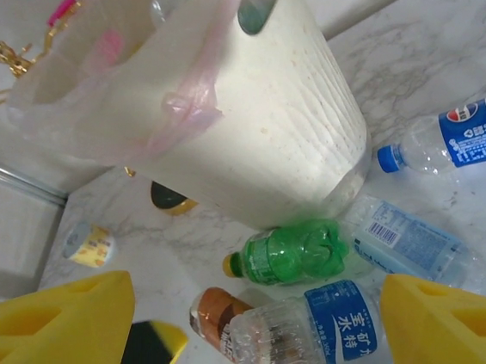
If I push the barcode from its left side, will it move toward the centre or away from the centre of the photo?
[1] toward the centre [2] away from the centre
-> [2] away from the centre
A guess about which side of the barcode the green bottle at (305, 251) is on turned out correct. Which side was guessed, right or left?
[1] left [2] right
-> [1] left
